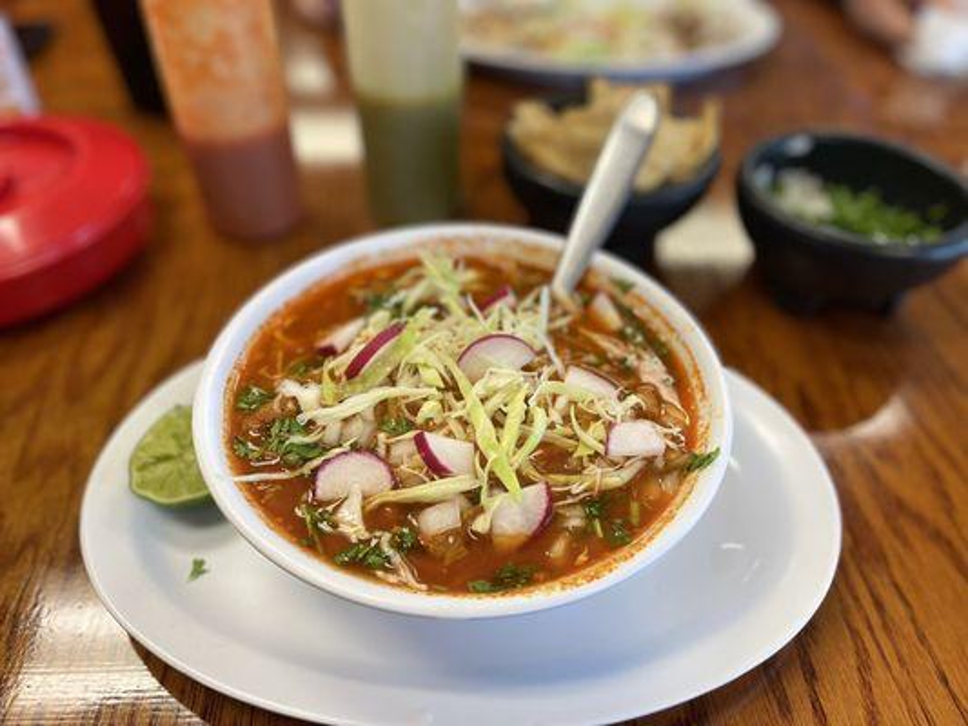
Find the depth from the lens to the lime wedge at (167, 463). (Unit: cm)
Around 40.4 cm.

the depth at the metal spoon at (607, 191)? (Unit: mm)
Estimated at 454 mm.

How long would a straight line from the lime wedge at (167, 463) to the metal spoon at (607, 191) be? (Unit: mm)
Close to 204 mm.

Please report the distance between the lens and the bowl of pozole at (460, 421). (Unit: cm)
It's roughly 37.5 cm from the lens.

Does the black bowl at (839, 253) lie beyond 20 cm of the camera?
yes

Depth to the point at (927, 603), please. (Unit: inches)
Estimated at 15.4 in.

